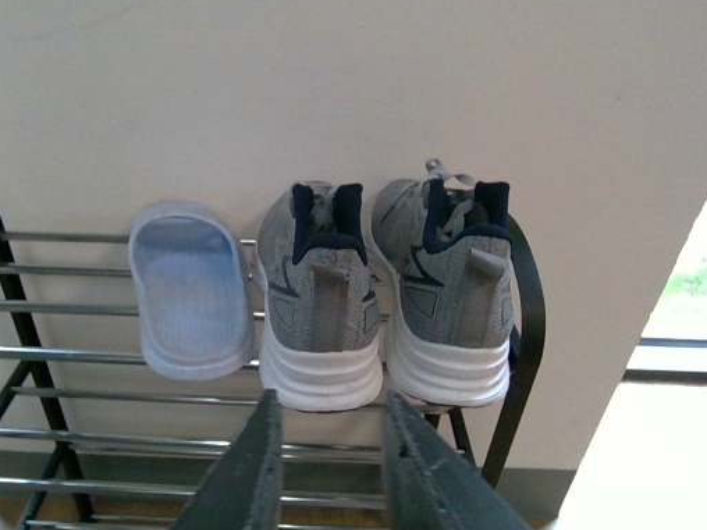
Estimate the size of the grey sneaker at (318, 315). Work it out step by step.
True size ≈ 15.3 cm
Edge pixels: (310, 182), (324, 410)
Size in pixels = √((324 - 310)² + (410 - 182)²) = 228 px
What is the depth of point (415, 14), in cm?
44.3
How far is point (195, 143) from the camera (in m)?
0.508
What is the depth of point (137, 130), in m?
0.504
